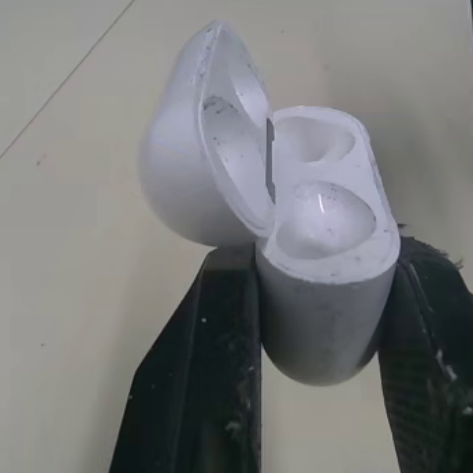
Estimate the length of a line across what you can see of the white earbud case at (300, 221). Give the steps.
True size ≈ 5.2 cm
Edge pixels: (176, 64), (379, 321)
Size in pixels = sqrt((379 - 176)^2 + (321 - 64)^2) = 328 px
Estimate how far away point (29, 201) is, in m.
0.282
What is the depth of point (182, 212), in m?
0.078
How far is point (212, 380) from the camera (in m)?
0.061
